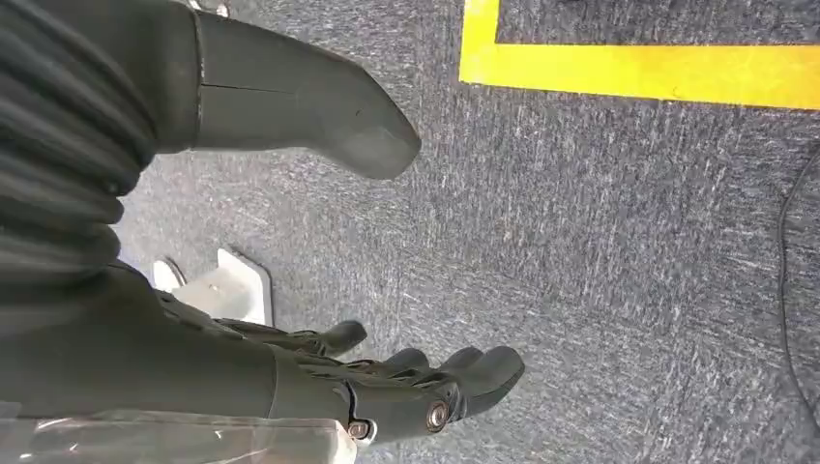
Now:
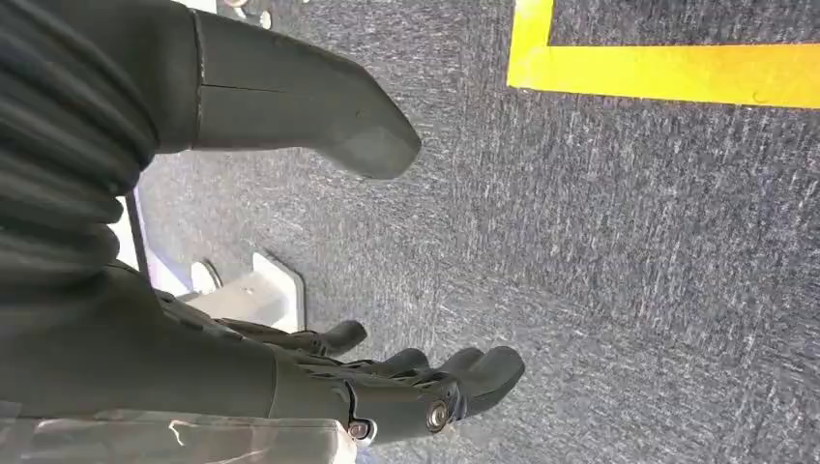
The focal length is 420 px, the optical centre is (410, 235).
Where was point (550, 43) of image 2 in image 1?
[497, 40]
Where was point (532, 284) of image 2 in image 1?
[488, 269]
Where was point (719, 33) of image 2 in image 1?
[643, 34]
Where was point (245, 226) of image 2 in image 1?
[208, 223]
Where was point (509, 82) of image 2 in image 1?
[461, 78]
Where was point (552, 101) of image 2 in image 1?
[501, 96]
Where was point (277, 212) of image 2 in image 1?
[240, 207]
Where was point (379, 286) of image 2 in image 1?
[344, 277]
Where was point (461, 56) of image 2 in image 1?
[416, 52]
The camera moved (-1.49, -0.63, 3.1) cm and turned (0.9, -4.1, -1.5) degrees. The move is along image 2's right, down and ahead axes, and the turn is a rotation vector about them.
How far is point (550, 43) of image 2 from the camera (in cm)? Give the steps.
Same point in image 1: (497, 40)
Lens distortion: small
Corrected for the turn = (497, 40) rotated by (-0.9, 4.1, 1.5) degrees = (533, 47)
Parallax in x = 533 − 550 = -17 px
Pixels from centre = 533 − 410 = 123 px
Depth = (focal length × move right − pixels from centre × move ahead) ÷ parallax = (420 × (-1.49) − 123 × 3.1) ÷ (-17) = (-625.8 − 381.3) ÷ (-17) = -1007.1 ÷ (-17) = 59.2 cm
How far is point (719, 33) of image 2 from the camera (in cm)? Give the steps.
Same point in image 1: (643, 34)
Lens distortion: small
Corrected for the turn = (643, 34) rotated by (-0.9, 4.1, 1.5) degrees = (687, 40)
Parallax in x = 687 − 719 = -32 px
Pixels from centre = 687 − 410 = 277 px
Depth = (focal length × move right − pixels from centre × move ahead) ÷ parallax = (420 × (-1.49) − 277 × 3.1) ÷ (-32) = (-625.8 − 858.7) ÷ (-32) = -1484.5 ÷ (-32) = 46.4 cm
